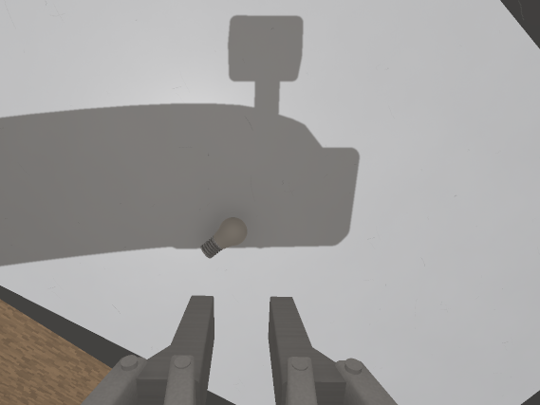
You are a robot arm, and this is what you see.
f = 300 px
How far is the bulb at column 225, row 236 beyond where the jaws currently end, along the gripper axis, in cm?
8.1 cm
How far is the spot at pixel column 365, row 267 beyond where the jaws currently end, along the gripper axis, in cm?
10.7 cm
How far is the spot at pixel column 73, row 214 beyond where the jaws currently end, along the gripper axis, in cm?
9.2 cm
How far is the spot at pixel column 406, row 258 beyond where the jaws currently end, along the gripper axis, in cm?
10.9 cm
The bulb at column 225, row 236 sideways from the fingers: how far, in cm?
1.1 cm to the left
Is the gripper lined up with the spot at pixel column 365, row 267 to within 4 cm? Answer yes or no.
no
